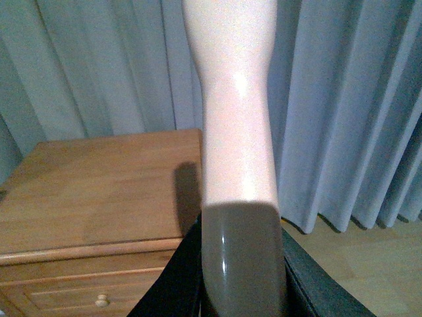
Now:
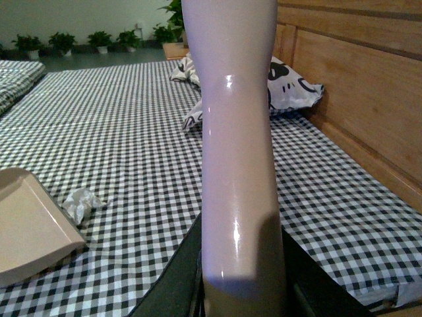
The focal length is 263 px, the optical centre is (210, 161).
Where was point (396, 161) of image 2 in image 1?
out of view
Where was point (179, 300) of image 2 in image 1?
on the gripper
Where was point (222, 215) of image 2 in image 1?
moved
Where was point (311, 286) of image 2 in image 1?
on the gripper
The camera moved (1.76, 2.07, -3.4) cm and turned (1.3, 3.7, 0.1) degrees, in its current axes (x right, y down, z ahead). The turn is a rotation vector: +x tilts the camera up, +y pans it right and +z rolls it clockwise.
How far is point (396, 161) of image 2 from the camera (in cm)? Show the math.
In image 1: out of view, so can't triangulate
Depth by eye ~ 54.9 cm
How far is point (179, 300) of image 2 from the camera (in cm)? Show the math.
In image 1: it moves with the camera, so can't triangulate
Depth by eye ~ 6.0 cm
